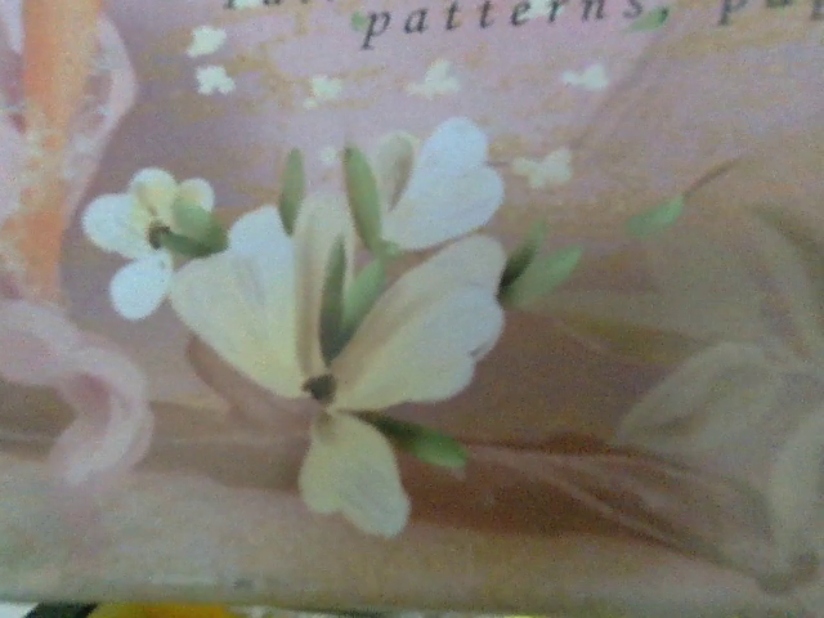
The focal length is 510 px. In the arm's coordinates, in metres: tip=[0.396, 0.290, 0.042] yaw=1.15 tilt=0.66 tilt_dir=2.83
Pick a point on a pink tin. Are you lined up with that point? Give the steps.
Pink tin: at (388, 323)
Going straight down, the gripper lands at: (414, 501)
Offset right in the picture ≈ 0.003 m
Offset up in the picture ≈ 0.023 m
Picture right, in the arm's axes = (cos(yaw), sin(yaw)) = (cos(1.15), sin(1.15)) = (0.408, 0.913)
Picture up, in the arm's axes = (-sin(yaw), cos(yaw)) = (-0.913, 0.408)
Move = offset right × picture right + offset up × picture up = 0.003 × (0.408, 0.913) + 0.023 × (-0.913, 0.408) = (-0.020, 0.012) m
Target = tip + move = (0.396, 0.290) + (-0.020, 0.012) = (0.376, 0.302) m
Length of the move = √((-0.020)² + 0.012²) = 0.023 m
Lined up (within 0.02 m)? 0.023 ≥ 0.02, so no
